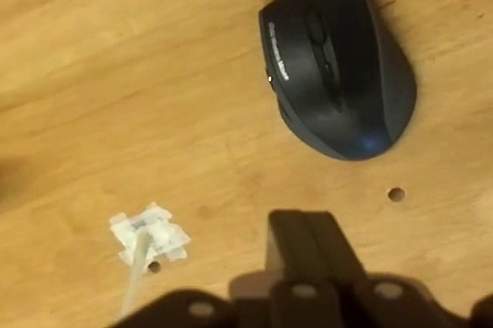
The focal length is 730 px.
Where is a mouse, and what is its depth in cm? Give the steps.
Location: (339, 69)
Opposite edges: (277, 100), (397, 40)
Span in the image = √((397 − 277)² + (100 − 40)²) = 134 px
Actual span ≈ 6.6 cm
Depth = focal length × actual span / span in the image = 730 × 6.6 / 134 = 36.0 cm
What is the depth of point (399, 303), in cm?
12.4
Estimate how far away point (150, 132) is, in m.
0.435
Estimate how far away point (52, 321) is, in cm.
52.1
